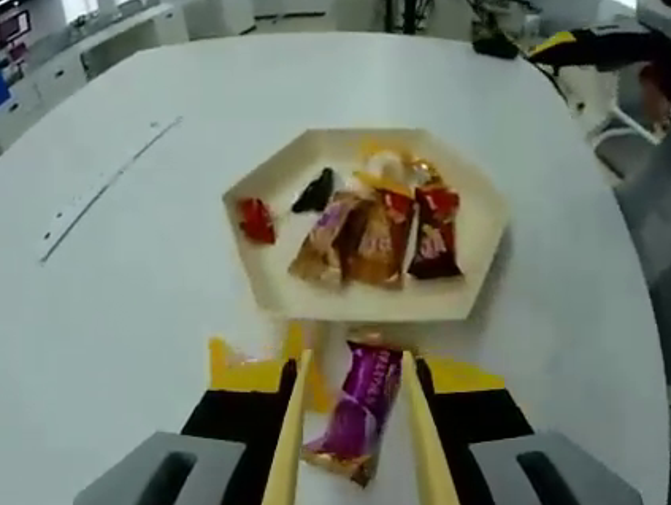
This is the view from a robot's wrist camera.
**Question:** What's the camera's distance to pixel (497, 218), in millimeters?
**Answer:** The camera is separated from pixel (497, 218) by 230 millimeters.

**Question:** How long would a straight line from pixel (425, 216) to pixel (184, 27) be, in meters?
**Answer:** The direct distance between pixel (425, 216) and pixel (184, 27) works out to 3.207 meters.

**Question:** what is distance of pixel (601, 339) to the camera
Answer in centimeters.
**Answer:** Pixel (601, 339) sits 17.8 centimeters from the camera.

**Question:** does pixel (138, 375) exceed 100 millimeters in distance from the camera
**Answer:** yes

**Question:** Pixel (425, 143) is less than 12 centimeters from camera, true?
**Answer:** no

